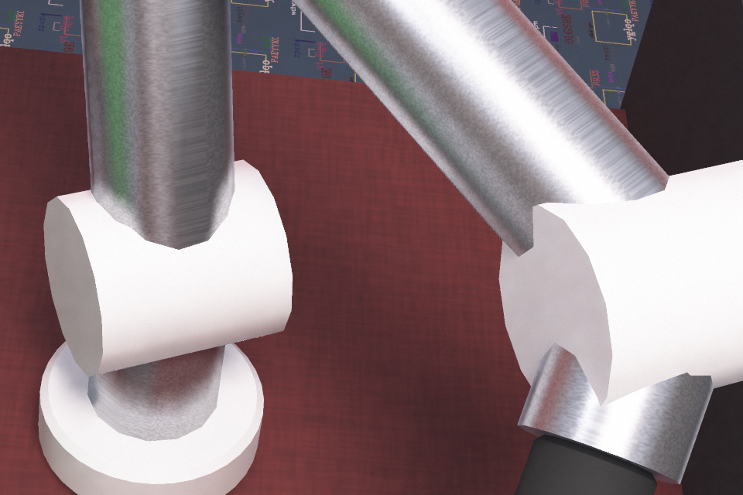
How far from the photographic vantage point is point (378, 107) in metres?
1.299

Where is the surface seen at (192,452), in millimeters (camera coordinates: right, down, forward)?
(-90, 104, 1039)

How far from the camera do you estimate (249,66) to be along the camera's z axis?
269.8 centimetres

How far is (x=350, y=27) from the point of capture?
2.699ft

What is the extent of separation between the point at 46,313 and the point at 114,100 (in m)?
0.245

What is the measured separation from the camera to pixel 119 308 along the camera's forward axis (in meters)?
0.946

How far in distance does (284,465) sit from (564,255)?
1.119 ft

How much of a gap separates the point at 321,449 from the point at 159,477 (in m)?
0.106

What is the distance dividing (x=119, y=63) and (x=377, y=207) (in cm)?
34.5

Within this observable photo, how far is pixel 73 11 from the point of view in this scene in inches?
107.22

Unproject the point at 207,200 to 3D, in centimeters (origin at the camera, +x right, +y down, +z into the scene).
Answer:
(-7.6, -2.2, 95.3)

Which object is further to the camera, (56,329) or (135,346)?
(56,329)

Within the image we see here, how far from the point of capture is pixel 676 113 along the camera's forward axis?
1200mm

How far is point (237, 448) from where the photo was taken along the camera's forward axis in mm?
1047

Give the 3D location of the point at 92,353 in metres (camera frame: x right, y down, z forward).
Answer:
(-0.132, 0.050, 0.971)

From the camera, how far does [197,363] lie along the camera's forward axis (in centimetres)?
100.9

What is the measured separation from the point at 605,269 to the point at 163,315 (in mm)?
264

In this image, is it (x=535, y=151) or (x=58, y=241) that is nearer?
(x=535, y=151)

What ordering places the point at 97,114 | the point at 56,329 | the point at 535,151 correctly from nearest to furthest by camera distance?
the point at 535,151 < the point at 97,114 < the point at 56,329

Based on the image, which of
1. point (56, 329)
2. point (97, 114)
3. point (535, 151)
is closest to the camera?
point (535, 151)

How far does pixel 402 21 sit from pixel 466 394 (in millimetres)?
372

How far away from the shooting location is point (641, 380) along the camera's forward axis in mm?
782
